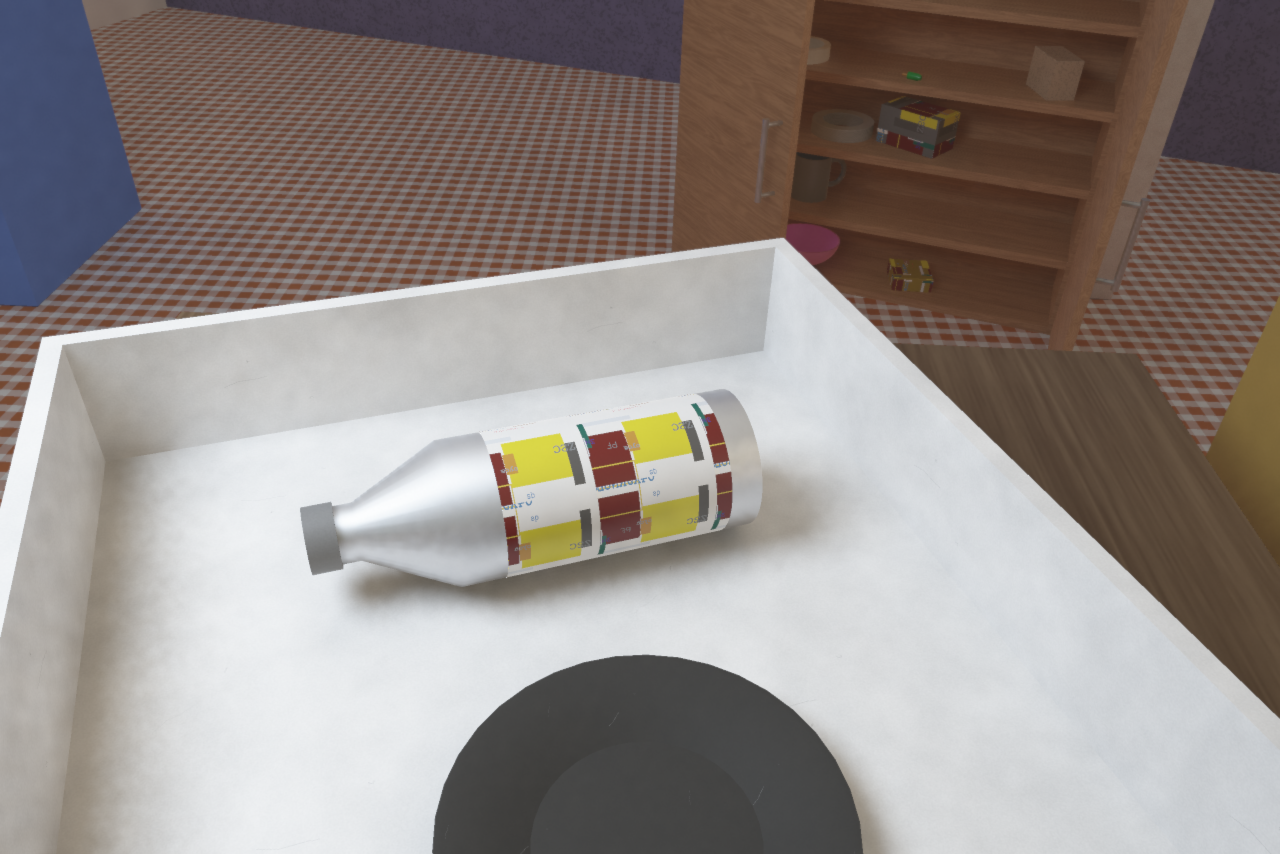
- I'm curious how long the bottle is. (in cm)
- 20.1 centimeters
- gripper aperture needed for the bottle (cm)?
- 6.5 centimeters
